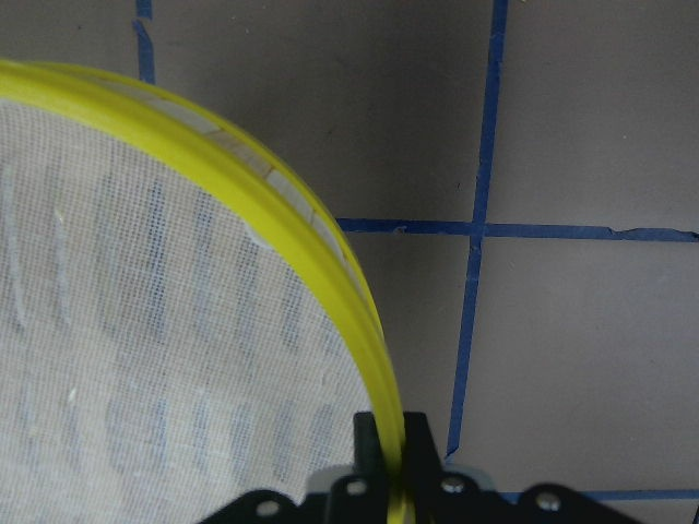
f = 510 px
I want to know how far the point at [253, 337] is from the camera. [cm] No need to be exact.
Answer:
The point at [253, 337] sits about 18cm away.
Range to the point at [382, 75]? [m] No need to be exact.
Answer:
Estimated at 0.35m.
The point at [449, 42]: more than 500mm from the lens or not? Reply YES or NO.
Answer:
NO
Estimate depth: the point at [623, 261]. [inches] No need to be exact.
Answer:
Roughly 16in.
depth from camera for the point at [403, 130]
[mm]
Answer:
It's roughly 359mm from the lens.
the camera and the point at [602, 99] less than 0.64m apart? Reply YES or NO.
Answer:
YES
